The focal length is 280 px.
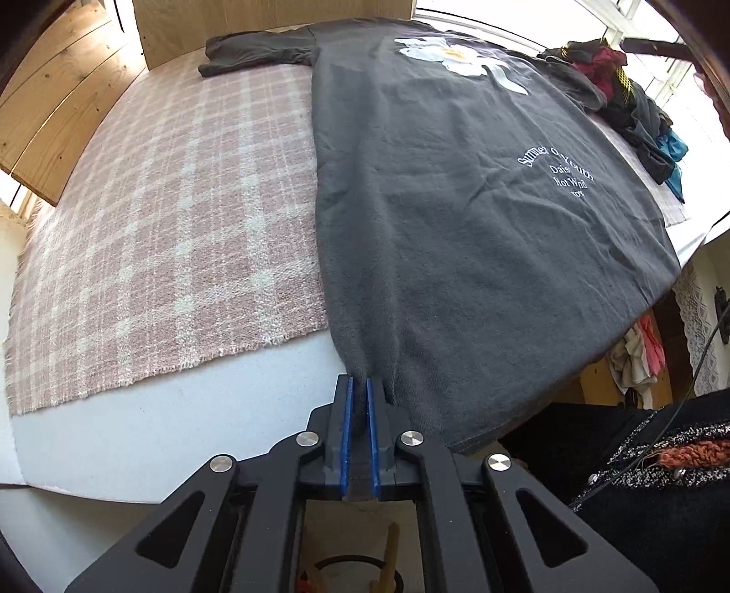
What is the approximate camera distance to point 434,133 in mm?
188

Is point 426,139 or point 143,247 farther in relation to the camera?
point 426,139

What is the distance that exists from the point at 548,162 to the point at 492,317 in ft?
0.615

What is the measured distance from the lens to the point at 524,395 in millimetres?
131

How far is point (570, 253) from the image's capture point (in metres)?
0.165

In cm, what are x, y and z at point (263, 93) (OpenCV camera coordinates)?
(-9.7, -21.5, 20.6)

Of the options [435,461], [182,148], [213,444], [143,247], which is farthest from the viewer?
[182,148]

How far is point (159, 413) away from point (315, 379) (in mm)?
92

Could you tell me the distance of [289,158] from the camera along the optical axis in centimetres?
17.4

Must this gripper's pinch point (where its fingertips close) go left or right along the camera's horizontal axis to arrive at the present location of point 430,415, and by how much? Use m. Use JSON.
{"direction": "right", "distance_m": 0.033}

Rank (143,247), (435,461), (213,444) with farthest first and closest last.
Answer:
(143,247), (213,444), (435,461)

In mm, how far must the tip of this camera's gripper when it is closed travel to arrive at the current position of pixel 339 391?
27

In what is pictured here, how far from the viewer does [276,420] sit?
0.122 m

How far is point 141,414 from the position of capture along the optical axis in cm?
11.4

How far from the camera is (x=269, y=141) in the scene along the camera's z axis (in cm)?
18.0

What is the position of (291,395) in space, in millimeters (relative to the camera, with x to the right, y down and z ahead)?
(-33, 41, 126)

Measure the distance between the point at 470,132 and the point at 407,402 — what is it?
0.219 m

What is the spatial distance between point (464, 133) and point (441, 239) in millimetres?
120

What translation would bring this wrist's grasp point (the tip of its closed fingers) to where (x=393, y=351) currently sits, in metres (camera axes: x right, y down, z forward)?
(0.015, -0.015, 0.001)

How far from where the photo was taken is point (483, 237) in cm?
15.9

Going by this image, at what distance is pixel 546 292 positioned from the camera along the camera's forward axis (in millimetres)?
152

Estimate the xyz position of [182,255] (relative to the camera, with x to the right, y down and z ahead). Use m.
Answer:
(-0.110, -0.033, 0.145)

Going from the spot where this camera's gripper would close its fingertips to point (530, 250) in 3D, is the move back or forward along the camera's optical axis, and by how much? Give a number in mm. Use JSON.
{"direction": "forward", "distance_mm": 30}

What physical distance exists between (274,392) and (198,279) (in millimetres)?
78

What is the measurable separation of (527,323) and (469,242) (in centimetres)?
5.9

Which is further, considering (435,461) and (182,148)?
(182,148)

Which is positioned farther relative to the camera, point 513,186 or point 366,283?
point 513,186
